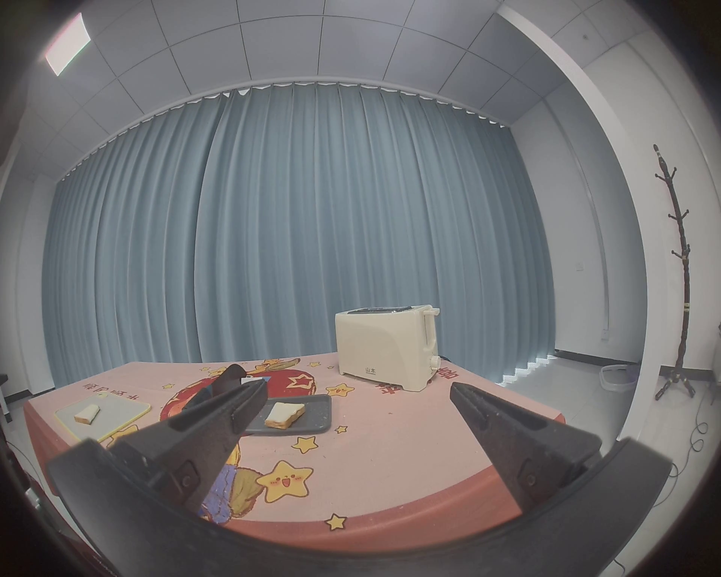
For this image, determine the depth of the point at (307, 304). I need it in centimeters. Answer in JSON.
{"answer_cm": 115.4}
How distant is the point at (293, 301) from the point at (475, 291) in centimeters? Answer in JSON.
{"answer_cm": 132.6}
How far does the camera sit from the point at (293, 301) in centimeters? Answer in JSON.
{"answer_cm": 113.4}
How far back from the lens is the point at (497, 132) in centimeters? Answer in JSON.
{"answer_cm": 160.1}
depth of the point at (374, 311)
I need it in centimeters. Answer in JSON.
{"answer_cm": 44.8}
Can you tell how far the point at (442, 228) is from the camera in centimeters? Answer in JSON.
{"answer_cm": 136.7}
